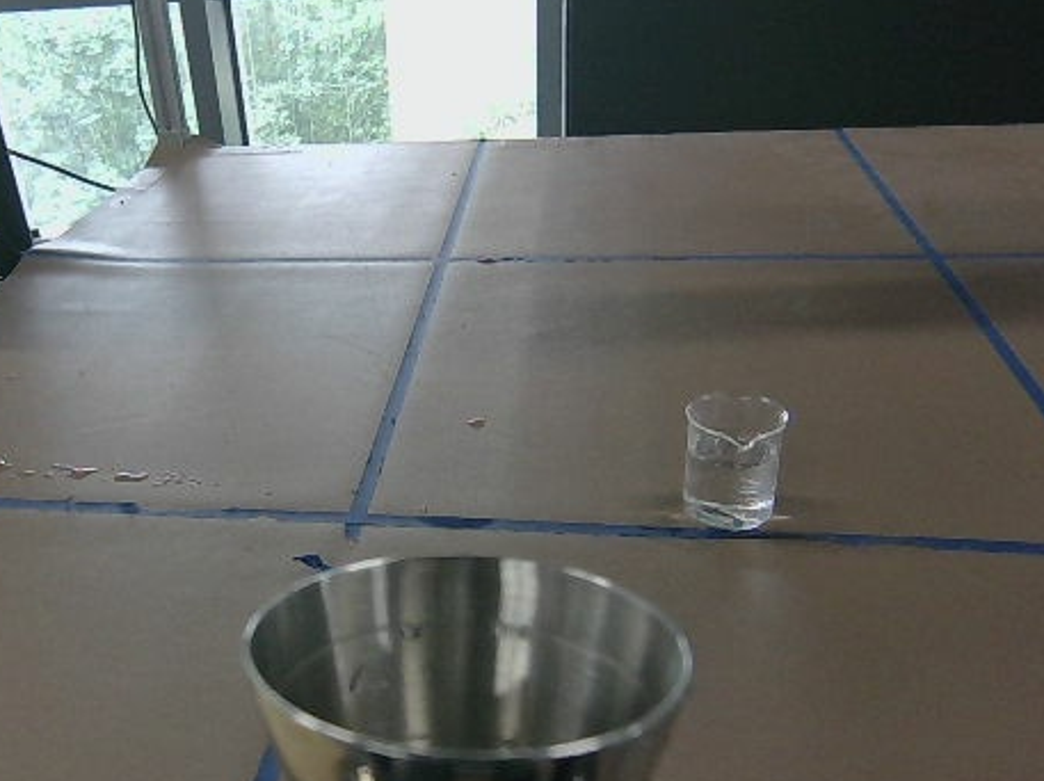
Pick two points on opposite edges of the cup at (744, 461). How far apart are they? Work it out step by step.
Actual size ≈ 4.5 cm
Edges: (687, 460), (778, 463)
Apparent size = √((778 − 687)² + (463 − 460)²) = 91 px
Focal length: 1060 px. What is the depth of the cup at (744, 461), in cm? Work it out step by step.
Depth = focal length × actual size ÷ apparent size = 1060 × 4.5 ÷ 91 = 52.4 cm
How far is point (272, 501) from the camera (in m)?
0.615
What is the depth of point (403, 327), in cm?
81.6
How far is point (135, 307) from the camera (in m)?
0.893
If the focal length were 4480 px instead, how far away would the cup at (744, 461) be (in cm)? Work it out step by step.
Depth = focal length × actual size ÷ apparent size = 4480 × 4.5 ÷ 91 = 221.5 cm
